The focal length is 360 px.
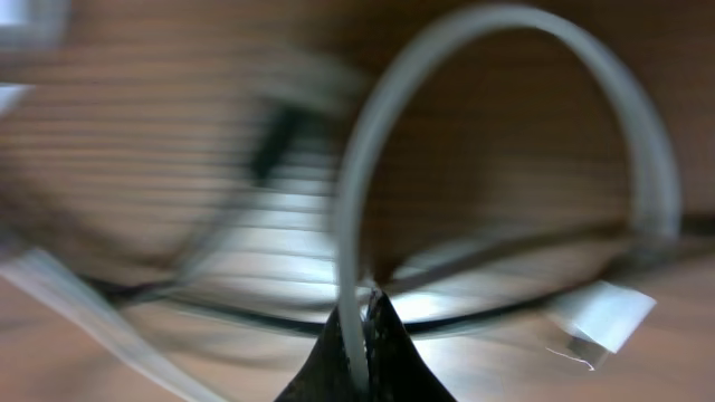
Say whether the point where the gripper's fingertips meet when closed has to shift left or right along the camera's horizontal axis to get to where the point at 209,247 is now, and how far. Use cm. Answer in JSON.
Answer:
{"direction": "left", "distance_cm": 4.3}

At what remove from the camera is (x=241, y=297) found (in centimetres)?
11.3

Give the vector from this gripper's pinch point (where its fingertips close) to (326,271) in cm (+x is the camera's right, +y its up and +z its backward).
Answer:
(-0.8, 1.4, -1.0)

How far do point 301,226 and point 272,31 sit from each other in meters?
0.049

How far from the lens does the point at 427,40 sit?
79mm

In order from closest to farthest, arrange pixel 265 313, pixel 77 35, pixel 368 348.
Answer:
pixel 368 348 → pixel 77 35 → pixel 265 313

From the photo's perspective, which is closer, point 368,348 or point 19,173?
point 368,348

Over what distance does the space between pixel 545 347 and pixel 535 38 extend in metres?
0.084

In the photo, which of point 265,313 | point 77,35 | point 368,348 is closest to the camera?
point 368,348

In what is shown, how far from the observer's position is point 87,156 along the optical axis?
0.333 ft

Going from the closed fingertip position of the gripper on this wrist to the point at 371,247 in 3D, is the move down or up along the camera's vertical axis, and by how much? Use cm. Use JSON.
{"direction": "up", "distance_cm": 2.2}

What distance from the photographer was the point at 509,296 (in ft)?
0.328

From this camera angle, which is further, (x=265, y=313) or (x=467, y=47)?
(x=265, y=313)

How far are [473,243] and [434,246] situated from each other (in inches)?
0.40

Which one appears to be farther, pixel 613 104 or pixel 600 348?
pixel 600 348

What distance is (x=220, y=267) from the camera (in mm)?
110

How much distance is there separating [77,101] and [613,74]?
13.1 cm

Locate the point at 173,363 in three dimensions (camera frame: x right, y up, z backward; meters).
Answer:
(-0.065, -0.059, -0.129)

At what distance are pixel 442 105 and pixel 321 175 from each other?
0.114 feet

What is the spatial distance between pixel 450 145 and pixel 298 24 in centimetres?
4.5

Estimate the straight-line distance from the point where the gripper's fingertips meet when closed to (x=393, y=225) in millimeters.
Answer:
30

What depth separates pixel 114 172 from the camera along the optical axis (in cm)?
10.3

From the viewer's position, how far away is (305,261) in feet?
0.344

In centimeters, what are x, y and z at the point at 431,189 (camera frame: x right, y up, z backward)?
(2.0, 0.3, -9.1)

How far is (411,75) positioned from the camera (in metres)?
0.082

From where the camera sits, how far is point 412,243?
0.321 ft

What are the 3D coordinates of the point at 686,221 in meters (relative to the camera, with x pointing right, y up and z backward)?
(0.080, -0.005, -0.086)
